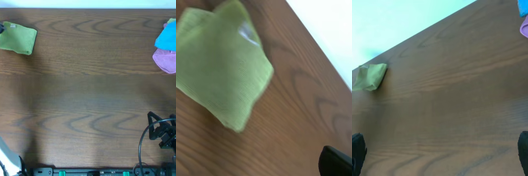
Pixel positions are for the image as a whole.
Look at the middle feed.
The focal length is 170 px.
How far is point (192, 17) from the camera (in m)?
0.240
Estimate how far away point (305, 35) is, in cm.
36.9
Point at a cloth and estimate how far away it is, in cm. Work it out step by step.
Location: (215, 62)
Edge pixels: (178, 20), (264, 89)
Apparent span = √((264 − 178)² + (89 − 20)²) = 110 px
Actual span ≈ 18.1 cm
Distance from the camera = focal length × actual span / apparent span = 170 × 18.1 / 110 = 28.0 cm
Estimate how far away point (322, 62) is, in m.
0.407
